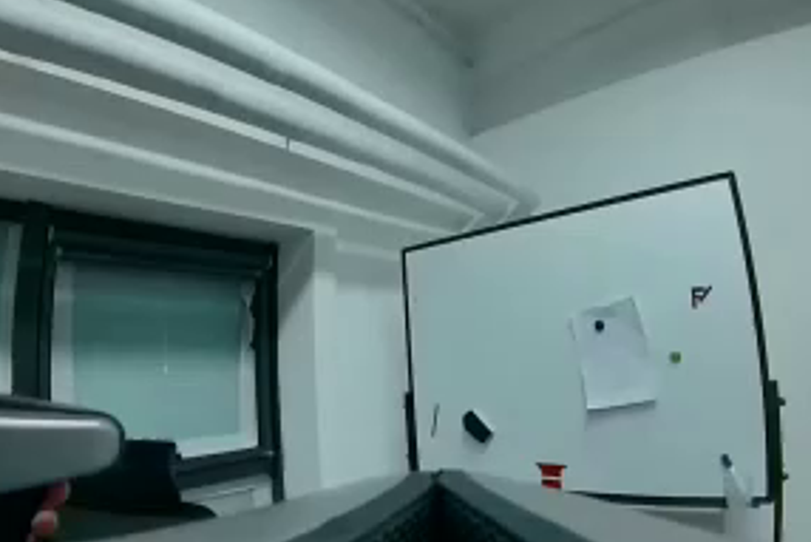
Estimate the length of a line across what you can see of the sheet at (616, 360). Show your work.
Physical size ≈ 30.5 cm
Endpoints: (607, 305), (625, 406)
Apparent size = √((625 - 607)² + (406 - 305)²) = 103 px
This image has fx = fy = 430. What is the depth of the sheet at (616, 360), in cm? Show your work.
Depth = focal length · physical size / apparent size = 430 · 30.5 / 103 = 127.3 cm
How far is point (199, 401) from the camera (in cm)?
147.0
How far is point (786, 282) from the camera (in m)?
1.43
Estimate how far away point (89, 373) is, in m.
1.18
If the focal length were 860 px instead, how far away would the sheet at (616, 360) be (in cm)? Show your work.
Depth = focal length · physical size / apparent size = 860 · 30.5 / 103 = 254.7 cm
